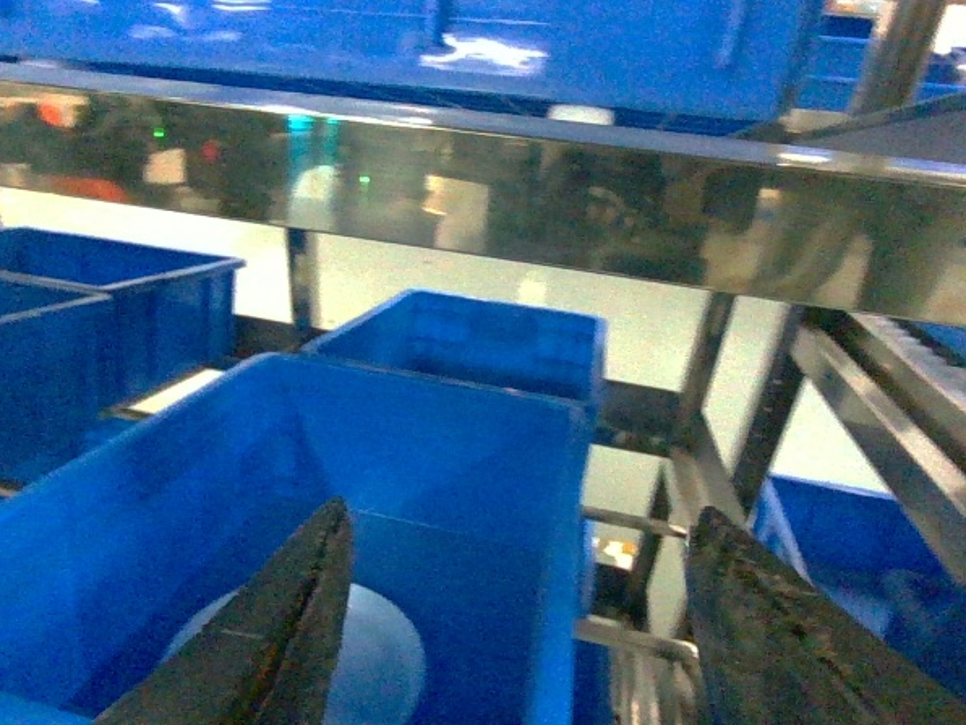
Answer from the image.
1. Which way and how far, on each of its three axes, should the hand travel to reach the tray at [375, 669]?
7.6 centimetres to the left; 36.7 centimetres down; 23.5 centimetres forward
